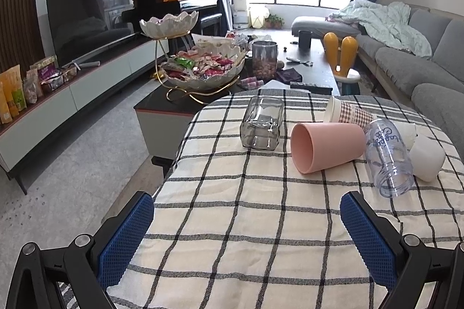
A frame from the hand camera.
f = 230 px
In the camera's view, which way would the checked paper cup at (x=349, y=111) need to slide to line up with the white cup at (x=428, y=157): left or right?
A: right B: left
A
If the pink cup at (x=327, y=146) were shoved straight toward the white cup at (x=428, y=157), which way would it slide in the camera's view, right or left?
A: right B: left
A
